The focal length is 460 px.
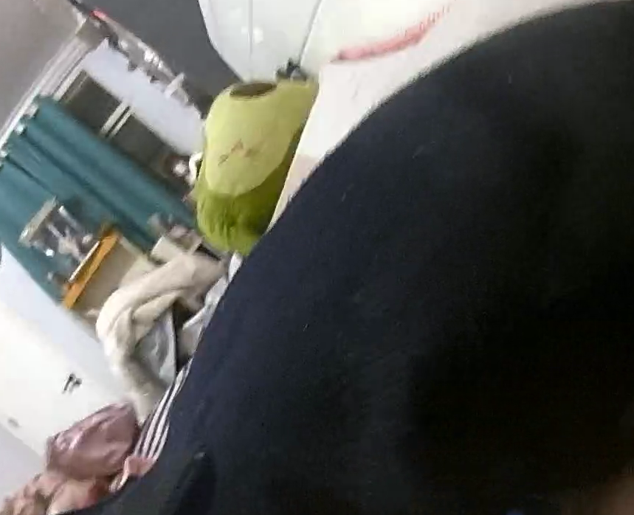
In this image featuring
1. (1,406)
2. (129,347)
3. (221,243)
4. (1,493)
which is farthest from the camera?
(1,406)

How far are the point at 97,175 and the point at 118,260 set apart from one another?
61.5 cm

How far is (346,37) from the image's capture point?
0.562 m

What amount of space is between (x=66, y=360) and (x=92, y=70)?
217.3 cm

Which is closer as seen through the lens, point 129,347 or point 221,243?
point 221,243

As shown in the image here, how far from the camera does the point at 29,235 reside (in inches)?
103.44

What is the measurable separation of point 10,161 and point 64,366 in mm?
1617

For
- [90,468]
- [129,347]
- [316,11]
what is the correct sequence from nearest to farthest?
[316,11]
[90,468]
[129,347]

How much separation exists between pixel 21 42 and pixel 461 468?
326.8 cm

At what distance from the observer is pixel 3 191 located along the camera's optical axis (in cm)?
276.7

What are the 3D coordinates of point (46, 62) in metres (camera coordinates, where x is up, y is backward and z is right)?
(1.500, -2.662, -1.933)

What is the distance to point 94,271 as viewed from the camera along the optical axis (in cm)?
279.9

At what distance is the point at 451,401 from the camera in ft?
0.317

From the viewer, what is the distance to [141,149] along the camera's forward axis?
3.014 meters

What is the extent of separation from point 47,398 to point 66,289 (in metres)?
1.021

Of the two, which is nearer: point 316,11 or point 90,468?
point 316,11

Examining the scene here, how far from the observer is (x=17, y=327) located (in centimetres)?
296.4

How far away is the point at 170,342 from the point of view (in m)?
1.902

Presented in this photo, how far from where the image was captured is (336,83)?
1.983 ft

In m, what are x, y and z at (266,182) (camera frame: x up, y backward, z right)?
(0.114, -0.679, -0.076)

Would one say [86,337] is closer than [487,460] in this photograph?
No

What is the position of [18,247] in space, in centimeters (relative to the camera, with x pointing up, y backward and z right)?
(16.8, -281.3, -217.4)

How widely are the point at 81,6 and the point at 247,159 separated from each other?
5.720 feet
